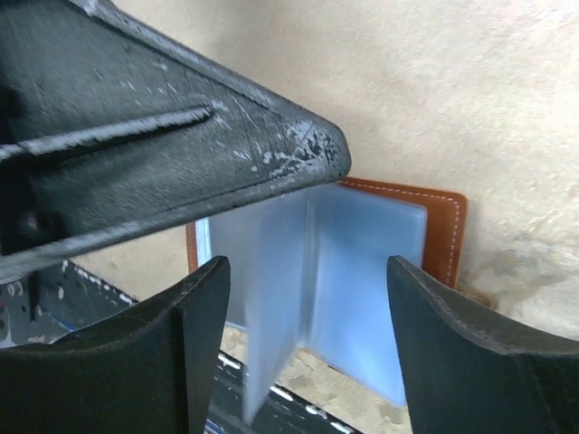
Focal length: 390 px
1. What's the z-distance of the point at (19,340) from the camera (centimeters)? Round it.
40 cm
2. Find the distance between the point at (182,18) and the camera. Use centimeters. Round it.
22 cm
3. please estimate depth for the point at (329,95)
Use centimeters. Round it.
18 cm
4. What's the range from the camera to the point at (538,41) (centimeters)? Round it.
14 cm
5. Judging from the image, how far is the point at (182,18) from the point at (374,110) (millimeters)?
122 mm
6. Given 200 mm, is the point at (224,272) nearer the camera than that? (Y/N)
Y
